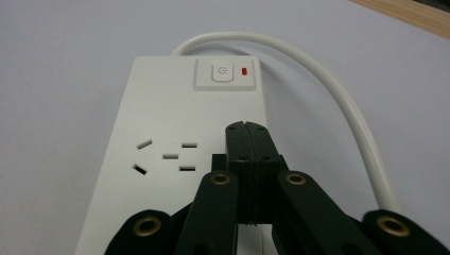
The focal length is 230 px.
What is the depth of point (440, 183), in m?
0.134
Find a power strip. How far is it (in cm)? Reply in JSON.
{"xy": [191, 95], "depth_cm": 13.7}
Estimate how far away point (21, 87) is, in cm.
17.4
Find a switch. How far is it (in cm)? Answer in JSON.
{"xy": [222, 66], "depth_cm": 14.8}
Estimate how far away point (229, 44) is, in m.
0.203
